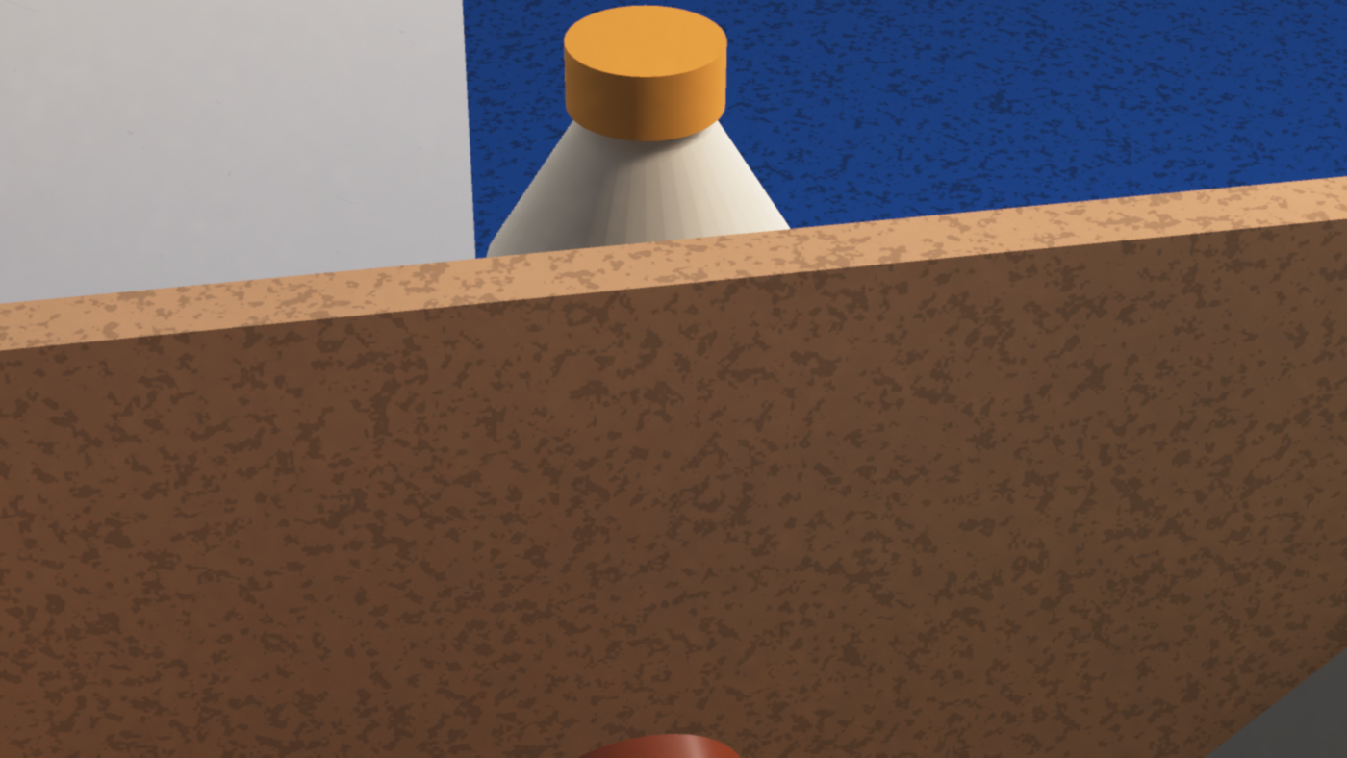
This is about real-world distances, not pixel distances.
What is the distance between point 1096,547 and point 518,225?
0.434ft

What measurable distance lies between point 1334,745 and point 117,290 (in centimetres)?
46.5

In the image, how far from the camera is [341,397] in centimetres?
30.4

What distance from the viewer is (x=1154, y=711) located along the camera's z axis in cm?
37.2

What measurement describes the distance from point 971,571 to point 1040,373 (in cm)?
3.8

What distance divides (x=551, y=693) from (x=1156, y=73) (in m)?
2.18

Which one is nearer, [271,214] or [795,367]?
[795,367]

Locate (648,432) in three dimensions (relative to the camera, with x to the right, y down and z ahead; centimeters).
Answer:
(-0.4, 0.8, 31.8)

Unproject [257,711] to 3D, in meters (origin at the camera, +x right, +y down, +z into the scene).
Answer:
(-0.064, 0.051, 0.333)

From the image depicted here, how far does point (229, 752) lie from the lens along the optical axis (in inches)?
13.26

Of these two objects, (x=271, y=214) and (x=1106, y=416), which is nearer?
(x=1106, y=416)

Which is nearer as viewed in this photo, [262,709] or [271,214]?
[262,709]

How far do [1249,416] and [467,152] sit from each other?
0.41 m

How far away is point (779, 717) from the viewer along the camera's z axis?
1.167 feet

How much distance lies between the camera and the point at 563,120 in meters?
2.31

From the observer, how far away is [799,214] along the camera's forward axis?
7.058 feet

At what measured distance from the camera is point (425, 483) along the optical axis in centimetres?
31.5

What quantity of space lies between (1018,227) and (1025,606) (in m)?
0.07

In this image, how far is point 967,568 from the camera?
345mm

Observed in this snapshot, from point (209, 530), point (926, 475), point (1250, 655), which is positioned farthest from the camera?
point (1250, 655)

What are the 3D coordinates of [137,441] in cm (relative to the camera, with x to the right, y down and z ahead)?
(-7.4, 0.9, 30.1)

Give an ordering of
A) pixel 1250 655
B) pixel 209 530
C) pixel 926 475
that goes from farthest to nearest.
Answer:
pixel 1250 655
pixel 926 475
pixel 209 530

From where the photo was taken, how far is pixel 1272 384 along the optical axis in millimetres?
336
